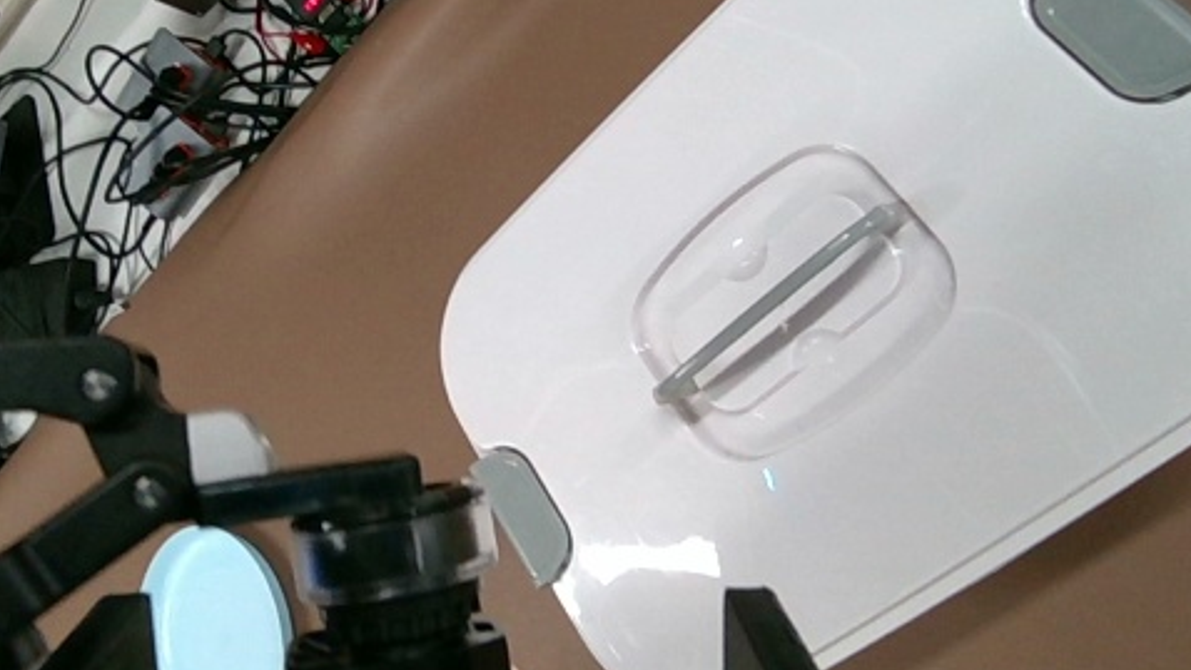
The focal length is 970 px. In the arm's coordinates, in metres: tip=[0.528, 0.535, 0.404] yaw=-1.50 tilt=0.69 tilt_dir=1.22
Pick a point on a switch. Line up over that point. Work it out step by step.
Switch: at (417, 666)
Going straight down, the gripper lands at: (440, 608)
Gap right in the picture ≈ 0.014 m (as if seen from straight overhead; perspective puts the point's pixel left of the landing spot)
Gap up in the picture ≈ -0.002 m
Picture right, in the arm's axes = (cos(yaw), sin(yaw)) = (cos(-1.50), sin(-1.50)) = (0.071, -0.997)
Picture up, in the arm's axes = (-sin(yaw), cos(yaw)) = (0.997, 0.071)
Move = gap right × picture right + gap up × picture up = 0.014 × (0.071, -0.997) + (-0.002) × (0.997, 0.071) = (-0.001, -0.014) m
Target = tip + move = (0.528, 0.535) + (-0.001, -0.014) = (0.527, 0.521) m
Distance to move = √((-0.001)² + (-0.014)²) = 0.014 m
Lined up already (within 0.02 m)? 0.014 < 0.02, so yes
